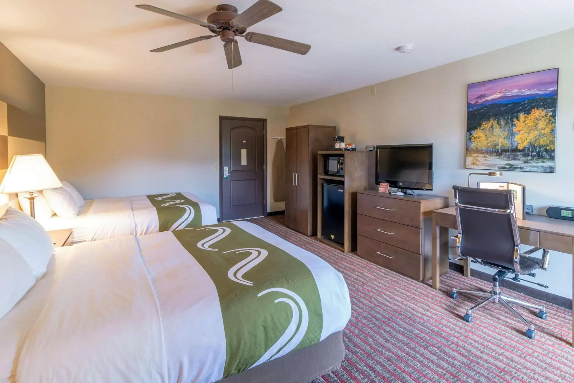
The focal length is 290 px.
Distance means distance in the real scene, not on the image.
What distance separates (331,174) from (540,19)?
265cm

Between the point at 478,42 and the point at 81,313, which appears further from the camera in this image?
the point at 478,42

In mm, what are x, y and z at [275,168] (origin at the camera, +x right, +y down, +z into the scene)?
(-245, -506, 6367)

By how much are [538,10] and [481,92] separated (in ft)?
3.18

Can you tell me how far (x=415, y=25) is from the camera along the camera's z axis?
8.01ft

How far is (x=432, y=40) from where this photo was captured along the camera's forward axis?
275cm

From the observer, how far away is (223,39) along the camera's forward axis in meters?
2.25

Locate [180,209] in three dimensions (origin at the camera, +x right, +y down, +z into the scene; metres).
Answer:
(-1.32, 0.22, 3.62)

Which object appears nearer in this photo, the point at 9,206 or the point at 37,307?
the point at 37,307

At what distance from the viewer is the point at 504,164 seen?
2963 millimetres

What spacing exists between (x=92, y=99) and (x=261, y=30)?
3.54 m

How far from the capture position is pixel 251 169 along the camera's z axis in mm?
6125

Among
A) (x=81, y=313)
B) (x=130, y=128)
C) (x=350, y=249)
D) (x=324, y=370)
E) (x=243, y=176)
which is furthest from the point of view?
(x=243, y=176)

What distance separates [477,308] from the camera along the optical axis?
8.05 ft

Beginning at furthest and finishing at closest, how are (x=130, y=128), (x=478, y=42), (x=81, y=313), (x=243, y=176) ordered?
(x=243, y=176)
(x=130, y=128)
(x=478, y=42)
(x=81, y=313)

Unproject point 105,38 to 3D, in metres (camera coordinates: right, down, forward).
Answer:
(-1.66, -1.40, 2.66)

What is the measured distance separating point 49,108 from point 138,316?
4632mm

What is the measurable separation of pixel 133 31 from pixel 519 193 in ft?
12.0

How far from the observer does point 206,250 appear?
84.4 inches

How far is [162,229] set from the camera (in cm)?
340

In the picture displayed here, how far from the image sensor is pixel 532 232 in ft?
7.45

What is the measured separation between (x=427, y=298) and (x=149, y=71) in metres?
4.11
